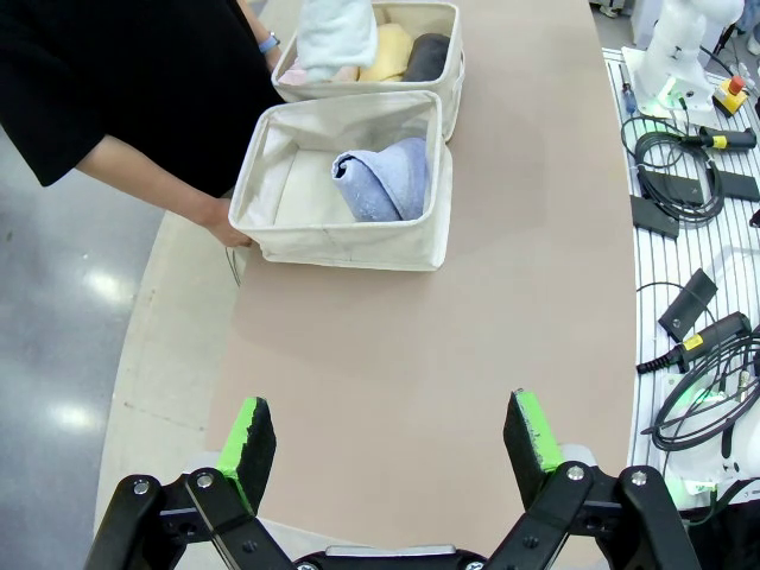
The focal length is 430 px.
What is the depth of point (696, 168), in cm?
73.6
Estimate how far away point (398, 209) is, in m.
0.534
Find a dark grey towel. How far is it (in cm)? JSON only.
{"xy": [431, 46], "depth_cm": 64.2}
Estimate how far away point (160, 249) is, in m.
1.785
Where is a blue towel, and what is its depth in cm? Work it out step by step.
Location: (381, 184)
Endpoints: (378, 153), (384, 221)
Apparent span = sqrt((384 - 378)**2 + (221 - 153)**2) = 68 px
Actual span ~ 8.3 cm
Distance = focal length * actual span / apparent span = 430 * 8.3 / 68 = 52.5 cm
